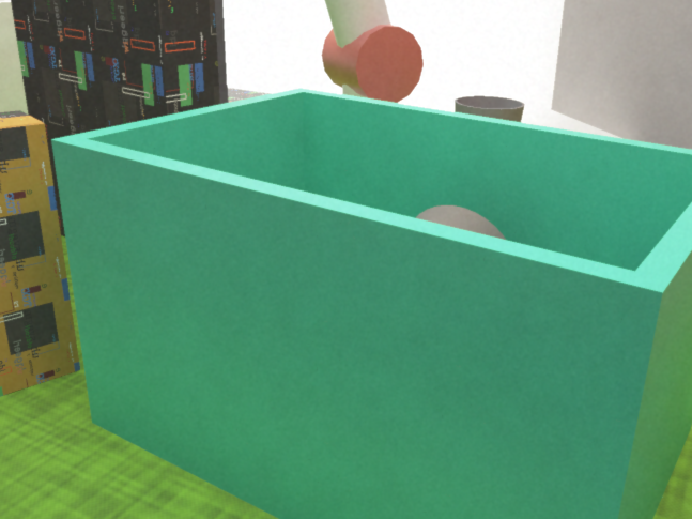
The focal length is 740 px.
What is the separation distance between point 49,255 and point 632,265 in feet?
1.142

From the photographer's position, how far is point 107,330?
40.8 centimetres

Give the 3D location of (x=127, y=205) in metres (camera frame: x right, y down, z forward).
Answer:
(-0.104, -0.026, 0.364)

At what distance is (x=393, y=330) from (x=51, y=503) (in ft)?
0.700

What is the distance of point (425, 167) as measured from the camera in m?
0.480

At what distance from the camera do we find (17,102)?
1.133 metres

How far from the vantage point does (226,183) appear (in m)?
0.320

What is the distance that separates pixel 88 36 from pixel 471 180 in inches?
13.32

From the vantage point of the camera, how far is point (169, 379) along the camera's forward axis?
38.9 cm

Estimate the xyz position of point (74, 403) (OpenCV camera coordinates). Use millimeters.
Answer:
(-166, 89, 466)

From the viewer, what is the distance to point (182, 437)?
400mm

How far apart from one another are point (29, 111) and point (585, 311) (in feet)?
1.966

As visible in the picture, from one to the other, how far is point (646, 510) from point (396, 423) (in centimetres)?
13.1

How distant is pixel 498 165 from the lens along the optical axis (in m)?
0.449

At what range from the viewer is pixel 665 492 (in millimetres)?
390

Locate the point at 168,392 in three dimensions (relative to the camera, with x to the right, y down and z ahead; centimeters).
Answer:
(-9.2, 6.9, 39.4)

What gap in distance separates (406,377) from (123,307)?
6.74 inches

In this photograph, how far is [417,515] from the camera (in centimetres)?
31.7
